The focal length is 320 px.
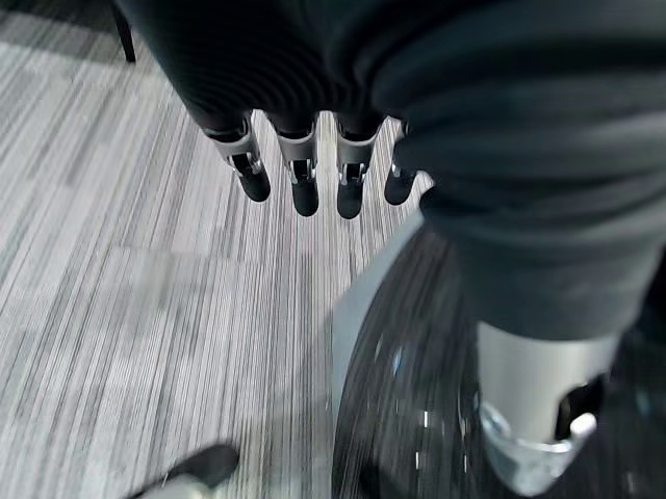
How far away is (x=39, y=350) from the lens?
533 mm

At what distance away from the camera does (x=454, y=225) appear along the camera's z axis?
66 millimetres

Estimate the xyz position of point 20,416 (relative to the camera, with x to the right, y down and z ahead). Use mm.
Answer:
(-486, 226, 490)

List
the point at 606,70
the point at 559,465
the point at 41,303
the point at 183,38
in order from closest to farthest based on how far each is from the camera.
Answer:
the point at 606,70 → the point at 183,38 → the point at 559,465 → the point at 41,303

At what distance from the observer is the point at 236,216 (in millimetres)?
745

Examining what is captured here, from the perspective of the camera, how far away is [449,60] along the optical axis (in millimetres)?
45

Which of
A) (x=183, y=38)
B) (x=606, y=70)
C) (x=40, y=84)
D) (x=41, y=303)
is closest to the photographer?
(x=606, y=70)

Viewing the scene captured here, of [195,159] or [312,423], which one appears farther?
[195,159]

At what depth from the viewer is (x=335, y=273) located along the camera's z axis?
2.468 feet

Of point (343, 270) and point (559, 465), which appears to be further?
point (343, 270)

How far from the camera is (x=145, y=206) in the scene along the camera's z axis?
2.278 feet

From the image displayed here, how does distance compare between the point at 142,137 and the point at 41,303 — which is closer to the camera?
the point at 41,303

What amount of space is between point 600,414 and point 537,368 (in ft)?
0.494

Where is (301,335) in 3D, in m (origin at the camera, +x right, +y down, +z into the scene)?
(-0.080, 0.138, 0.667)

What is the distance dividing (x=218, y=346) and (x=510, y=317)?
0.619m

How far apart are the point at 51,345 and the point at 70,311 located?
61 mm

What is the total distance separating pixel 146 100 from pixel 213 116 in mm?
917

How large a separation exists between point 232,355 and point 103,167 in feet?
1.643

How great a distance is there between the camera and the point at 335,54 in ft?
0.176

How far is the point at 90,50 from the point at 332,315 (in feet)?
3.054

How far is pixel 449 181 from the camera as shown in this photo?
63 millimetres

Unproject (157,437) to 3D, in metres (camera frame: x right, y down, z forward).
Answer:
(-0.295, 0.273, 0.528)

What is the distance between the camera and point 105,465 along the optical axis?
49.5cm
